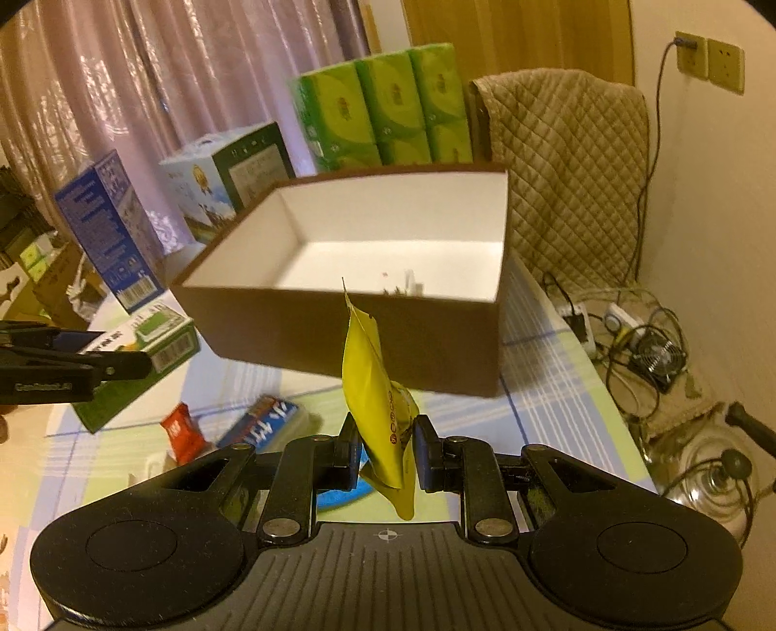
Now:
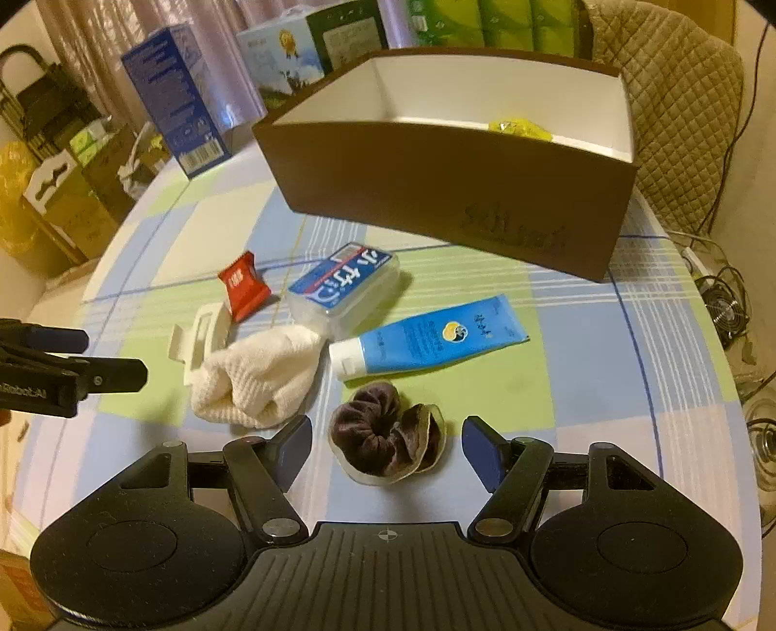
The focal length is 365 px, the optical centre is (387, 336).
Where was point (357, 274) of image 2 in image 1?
[269, 430]
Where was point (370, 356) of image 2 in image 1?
hidden
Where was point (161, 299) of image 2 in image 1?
[115, 441]
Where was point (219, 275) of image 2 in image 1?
[161, 423]
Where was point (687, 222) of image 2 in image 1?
[612, 276]
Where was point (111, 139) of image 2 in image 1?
[58, 256]
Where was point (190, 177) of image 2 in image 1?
[130, 312]
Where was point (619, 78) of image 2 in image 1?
[506, 171]
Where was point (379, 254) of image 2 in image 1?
[288, 405]
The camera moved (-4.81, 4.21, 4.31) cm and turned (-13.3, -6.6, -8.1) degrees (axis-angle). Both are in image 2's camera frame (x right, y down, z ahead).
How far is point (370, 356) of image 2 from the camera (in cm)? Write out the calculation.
In image 1: hidden, so can't triangulate
Depth by eye ≈ 24.3 cm
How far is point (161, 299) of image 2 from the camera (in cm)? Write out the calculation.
In image 1: (115, 441)
Lens distortion: too large to triangulate
Depth by eye ≈ 37.3 cm
